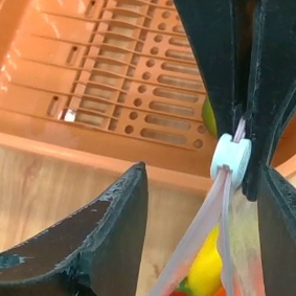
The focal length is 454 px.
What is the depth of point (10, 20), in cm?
52.3
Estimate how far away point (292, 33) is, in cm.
12.2
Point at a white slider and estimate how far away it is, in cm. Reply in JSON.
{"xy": [232, 155], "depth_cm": 15.0}
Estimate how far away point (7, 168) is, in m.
0.502
